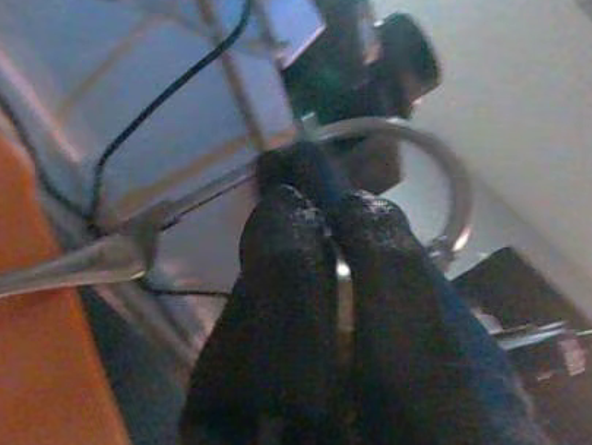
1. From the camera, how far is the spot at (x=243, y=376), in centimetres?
6.3 centimetres.
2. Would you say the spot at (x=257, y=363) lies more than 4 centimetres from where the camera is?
yes
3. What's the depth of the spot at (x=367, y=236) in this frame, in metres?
About 0.081 metres.
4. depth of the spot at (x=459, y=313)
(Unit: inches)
It's about 2.7 inches away.
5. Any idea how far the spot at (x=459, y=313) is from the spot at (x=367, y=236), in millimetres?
About 17 millimetres apart.
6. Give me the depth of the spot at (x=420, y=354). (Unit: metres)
The camera is 0.063 metres from the spot at (x=420, y=354).
